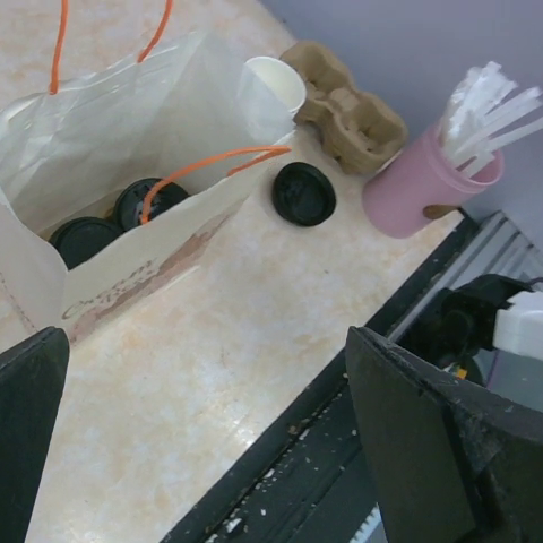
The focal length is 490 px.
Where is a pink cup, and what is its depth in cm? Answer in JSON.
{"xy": [421, 187], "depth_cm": 63.5}
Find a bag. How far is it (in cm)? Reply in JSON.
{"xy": [158, 115], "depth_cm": 46.3}
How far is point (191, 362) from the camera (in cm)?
56.4
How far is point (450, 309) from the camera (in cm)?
56.8
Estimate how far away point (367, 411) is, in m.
0.127
